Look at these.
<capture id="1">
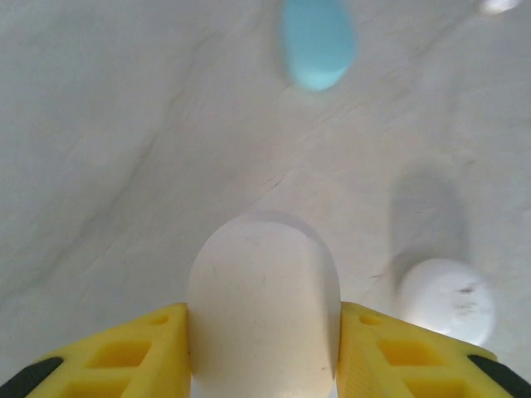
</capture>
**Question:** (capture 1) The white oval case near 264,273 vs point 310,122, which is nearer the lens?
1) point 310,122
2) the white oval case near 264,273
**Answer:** 2

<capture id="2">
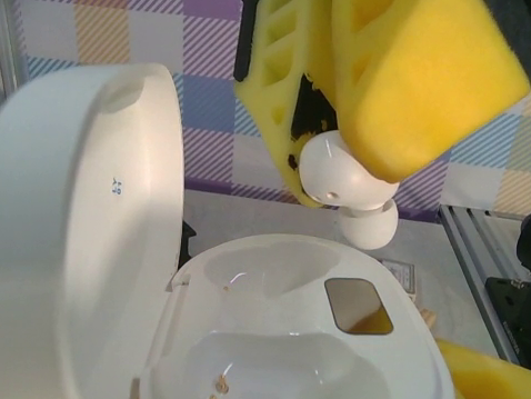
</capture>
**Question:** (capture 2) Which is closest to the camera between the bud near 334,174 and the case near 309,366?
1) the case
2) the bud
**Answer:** 1

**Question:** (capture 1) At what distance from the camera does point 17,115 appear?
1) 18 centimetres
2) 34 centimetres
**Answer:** 1

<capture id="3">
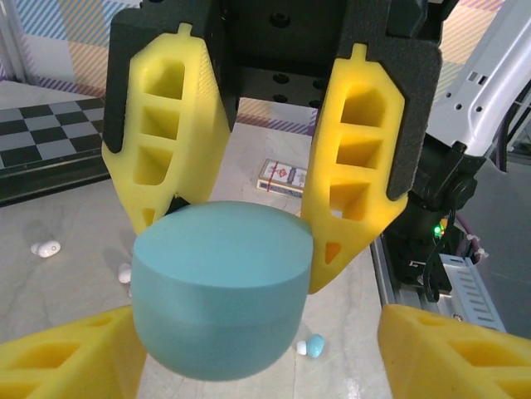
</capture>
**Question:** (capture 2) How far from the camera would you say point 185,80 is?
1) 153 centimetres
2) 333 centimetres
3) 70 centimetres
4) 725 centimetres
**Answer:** 3

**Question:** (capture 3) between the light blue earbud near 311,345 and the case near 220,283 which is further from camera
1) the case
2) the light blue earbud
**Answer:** 2

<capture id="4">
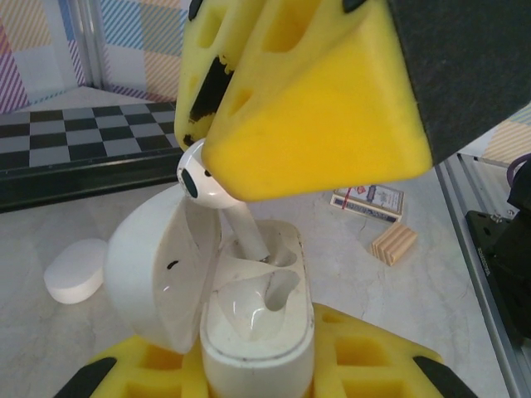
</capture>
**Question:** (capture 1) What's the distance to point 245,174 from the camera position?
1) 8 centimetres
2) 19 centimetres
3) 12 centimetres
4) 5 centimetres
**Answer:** 2

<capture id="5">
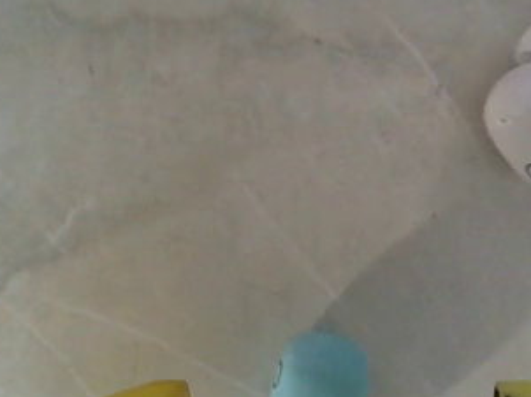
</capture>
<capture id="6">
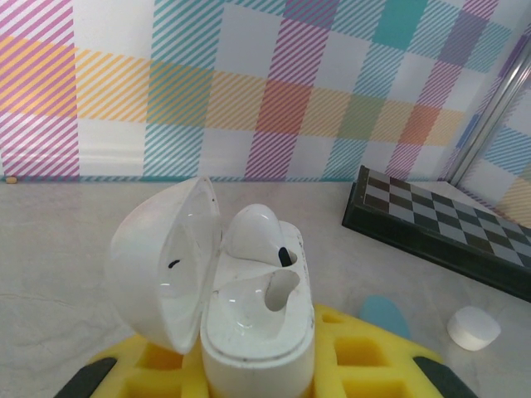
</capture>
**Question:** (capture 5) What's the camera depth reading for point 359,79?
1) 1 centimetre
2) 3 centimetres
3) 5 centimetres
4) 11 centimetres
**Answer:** 4

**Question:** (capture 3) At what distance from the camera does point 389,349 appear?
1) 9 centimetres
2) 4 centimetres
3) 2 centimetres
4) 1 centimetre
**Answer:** 1

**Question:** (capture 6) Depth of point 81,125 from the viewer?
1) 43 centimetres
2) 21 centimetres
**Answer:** 1

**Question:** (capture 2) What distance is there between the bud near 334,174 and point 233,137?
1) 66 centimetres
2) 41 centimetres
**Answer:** 1

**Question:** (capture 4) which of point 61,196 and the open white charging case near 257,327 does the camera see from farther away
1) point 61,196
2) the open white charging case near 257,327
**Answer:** 1

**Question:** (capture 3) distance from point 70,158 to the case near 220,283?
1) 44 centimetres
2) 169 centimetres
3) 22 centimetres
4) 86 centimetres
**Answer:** 1

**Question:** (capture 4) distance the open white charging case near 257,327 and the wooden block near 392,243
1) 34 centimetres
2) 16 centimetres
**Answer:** 1

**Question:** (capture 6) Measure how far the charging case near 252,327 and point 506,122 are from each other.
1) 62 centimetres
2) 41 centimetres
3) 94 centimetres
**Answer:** 3

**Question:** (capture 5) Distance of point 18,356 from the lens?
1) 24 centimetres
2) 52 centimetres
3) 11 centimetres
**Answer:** 3

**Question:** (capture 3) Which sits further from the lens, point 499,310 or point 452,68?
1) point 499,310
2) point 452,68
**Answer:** 2

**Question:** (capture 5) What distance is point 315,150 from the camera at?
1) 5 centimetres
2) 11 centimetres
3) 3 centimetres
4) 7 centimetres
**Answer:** 2

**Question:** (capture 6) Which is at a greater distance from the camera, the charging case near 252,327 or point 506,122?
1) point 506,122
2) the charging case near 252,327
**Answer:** 1

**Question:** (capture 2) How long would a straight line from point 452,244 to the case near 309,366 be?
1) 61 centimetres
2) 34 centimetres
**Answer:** 1

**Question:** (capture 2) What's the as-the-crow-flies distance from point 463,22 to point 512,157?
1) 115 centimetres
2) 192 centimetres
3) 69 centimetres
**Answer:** 3

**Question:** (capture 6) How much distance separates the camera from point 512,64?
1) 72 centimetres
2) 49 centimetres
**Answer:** 1

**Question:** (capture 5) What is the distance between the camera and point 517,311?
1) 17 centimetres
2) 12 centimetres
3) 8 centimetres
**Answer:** 2

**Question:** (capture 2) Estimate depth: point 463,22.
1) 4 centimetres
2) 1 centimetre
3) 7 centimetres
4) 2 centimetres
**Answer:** 3

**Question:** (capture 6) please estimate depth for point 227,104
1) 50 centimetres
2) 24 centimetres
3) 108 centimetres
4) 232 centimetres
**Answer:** 1

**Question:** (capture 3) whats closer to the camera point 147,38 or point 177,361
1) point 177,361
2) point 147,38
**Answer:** 1

